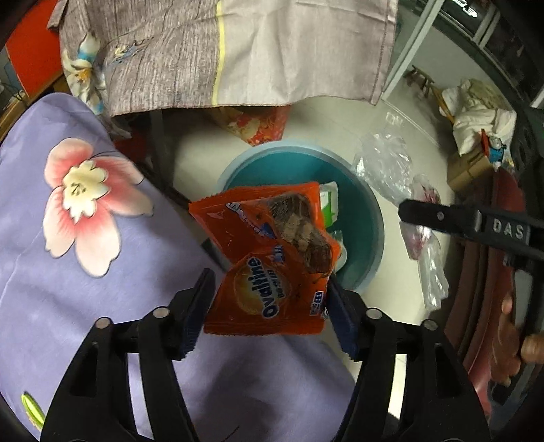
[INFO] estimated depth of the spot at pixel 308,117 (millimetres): 932
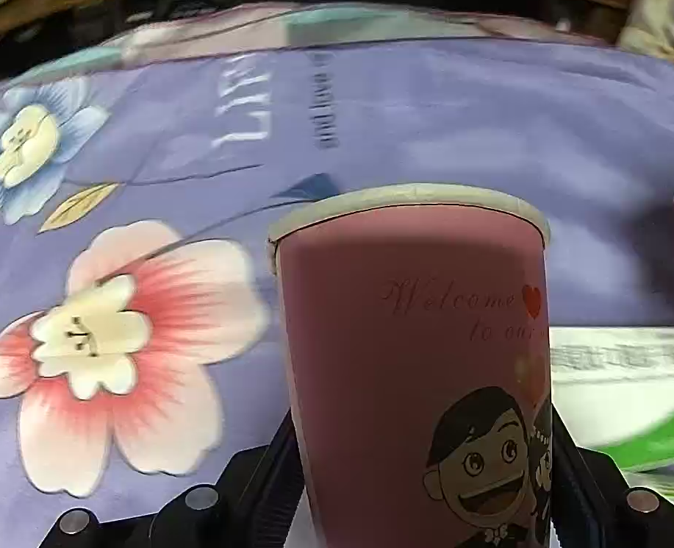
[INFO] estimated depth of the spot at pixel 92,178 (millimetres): 267
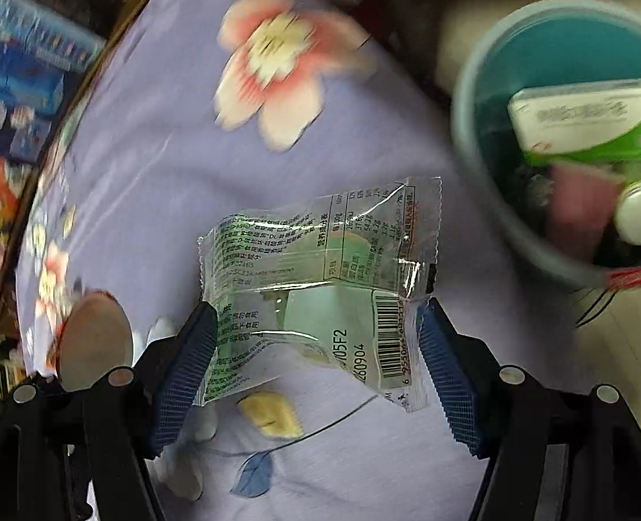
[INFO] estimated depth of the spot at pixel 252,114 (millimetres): 254
